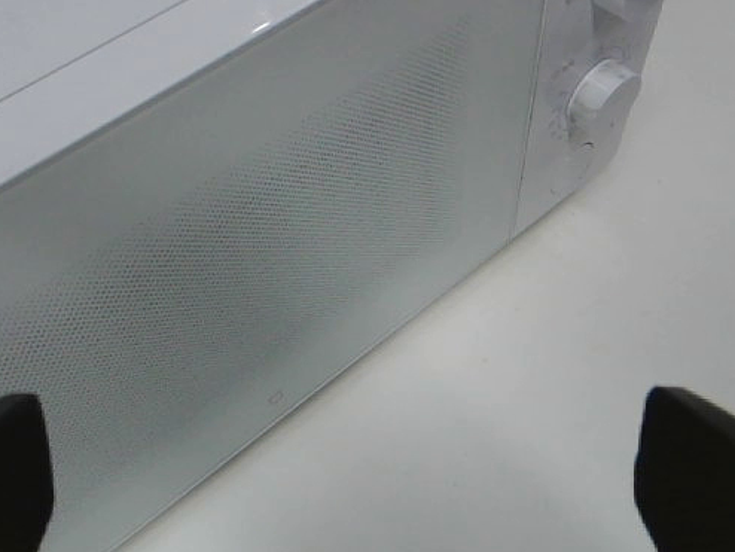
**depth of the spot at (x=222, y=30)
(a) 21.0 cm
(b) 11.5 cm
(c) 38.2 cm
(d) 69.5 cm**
a

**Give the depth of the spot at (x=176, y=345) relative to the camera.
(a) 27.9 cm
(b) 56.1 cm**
a

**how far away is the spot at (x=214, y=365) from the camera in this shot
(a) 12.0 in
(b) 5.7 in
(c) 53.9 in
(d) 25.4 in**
a

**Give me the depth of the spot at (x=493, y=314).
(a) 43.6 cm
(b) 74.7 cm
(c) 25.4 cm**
a

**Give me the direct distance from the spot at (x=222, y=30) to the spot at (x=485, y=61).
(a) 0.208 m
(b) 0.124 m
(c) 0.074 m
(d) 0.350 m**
b

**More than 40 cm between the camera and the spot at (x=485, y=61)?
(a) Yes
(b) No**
b

